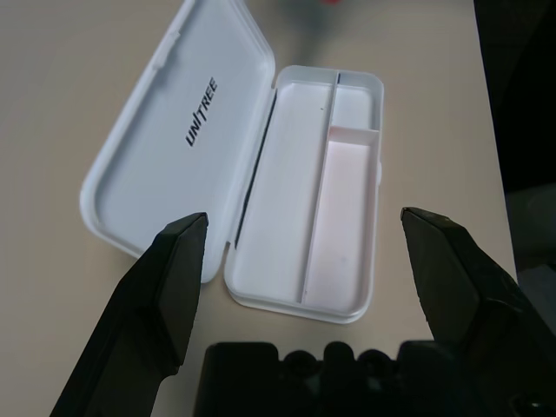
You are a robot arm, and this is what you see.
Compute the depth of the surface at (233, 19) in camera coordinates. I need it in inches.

9.5

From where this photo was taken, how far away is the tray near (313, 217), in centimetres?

22.6

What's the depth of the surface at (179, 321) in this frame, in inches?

3.5

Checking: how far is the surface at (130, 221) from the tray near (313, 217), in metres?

0.115

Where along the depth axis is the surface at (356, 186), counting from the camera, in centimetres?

23.9

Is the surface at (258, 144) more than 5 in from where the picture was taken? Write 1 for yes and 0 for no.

1

